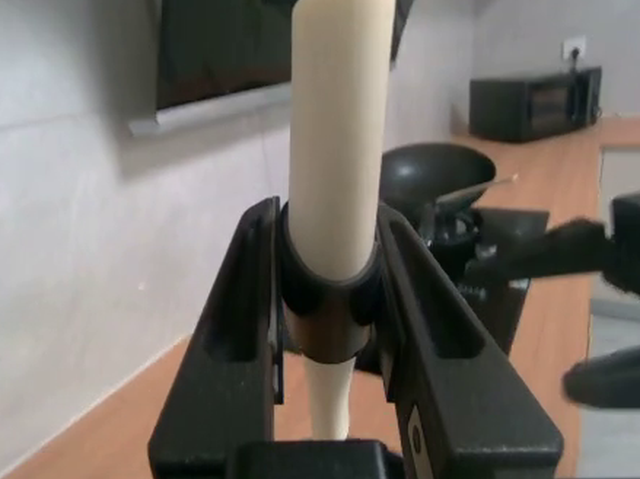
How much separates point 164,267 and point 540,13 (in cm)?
182.9

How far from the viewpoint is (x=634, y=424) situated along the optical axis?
4.962 ft

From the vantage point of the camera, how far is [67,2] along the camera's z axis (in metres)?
0.55

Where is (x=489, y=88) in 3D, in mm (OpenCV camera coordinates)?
(602, -544, 1724)

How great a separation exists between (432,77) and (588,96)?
1.779ft

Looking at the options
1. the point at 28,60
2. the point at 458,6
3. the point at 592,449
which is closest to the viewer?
the point at 28,60

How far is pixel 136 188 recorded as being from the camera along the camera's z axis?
0.68 meters

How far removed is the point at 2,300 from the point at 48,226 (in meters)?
0.10

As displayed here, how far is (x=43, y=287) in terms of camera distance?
56.4 cm

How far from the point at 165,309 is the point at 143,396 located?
6.28 inches

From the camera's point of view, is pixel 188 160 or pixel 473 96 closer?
pixel 188 160

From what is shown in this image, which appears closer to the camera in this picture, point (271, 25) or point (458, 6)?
point (271, 25)

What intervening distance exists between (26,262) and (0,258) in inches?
1.25

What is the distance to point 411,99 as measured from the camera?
1.55m

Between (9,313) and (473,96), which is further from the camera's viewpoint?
(473,96)

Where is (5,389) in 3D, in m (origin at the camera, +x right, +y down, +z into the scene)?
(-0.377, 0.180, 0.536)

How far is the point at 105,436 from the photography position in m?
0.57

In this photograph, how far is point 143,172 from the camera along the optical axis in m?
0.69

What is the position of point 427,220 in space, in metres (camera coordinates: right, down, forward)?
(0.201, -0.036, 0.904)

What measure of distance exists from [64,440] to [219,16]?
0.57m

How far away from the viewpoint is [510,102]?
1.66m

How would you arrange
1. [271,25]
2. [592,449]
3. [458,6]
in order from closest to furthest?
[271,25], [592,449], [458,6]

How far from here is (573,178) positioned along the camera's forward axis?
1.31m
